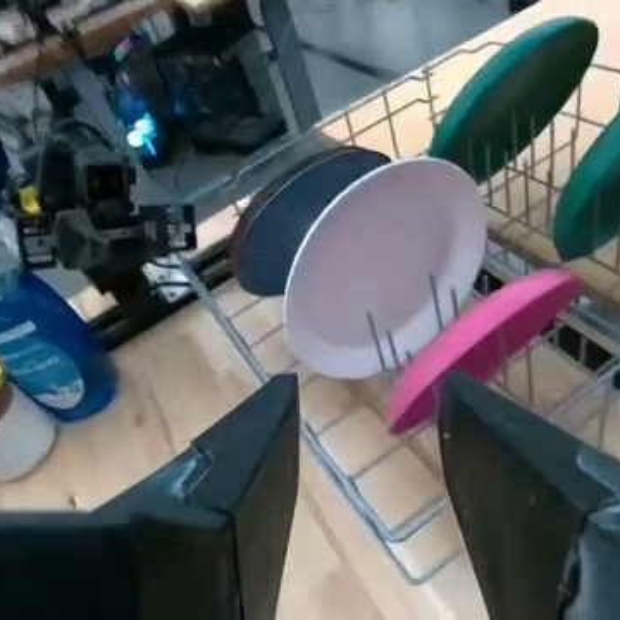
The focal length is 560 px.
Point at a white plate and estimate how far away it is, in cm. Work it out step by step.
Position in the image: (396, 233)
Edge pixels: (296, 355), (470, 181)
Span in pixels = sqrt((470 - 296)**2 + (355 - 181)**2) = 246 px
Physical span ~ 22.7 cm
Depth = focal length * physical span / span in pixels = 560 * 22.7 / 246 = 51.7 cm
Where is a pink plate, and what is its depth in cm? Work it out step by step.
Position in the image: (496, 328)
Edge pixels: (390, 422), (560, 270)
Span in pixels = sqrt((560 - 390)**2 + (422 - 270)**2) = 228 px
Physical span ~ 16.8 cm
Depth = focal length * physical span / span in pixels = 560 * 16.8 / 228 = 41.3 cm
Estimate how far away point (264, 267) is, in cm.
61.0
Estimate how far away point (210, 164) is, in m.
2.807
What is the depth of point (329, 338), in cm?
53.7
